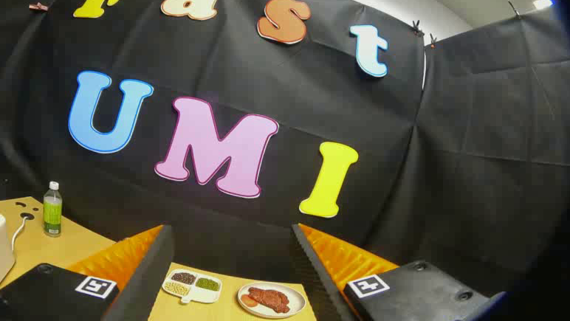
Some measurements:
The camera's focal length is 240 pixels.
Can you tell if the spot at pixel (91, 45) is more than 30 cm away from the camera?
yes
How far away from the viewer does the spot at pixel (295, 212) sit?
82.0 cm, roughly.
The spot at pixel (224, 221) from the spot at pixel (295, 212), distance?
Around 24.2 cm, point to point.
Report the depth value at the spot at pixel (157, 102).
The camera is 69.9 cm from the spot at pixel (157, 102).
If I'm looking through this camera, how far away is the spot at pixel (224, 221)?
The spot at pixel (224, 221) sits about 75.5 cm away.
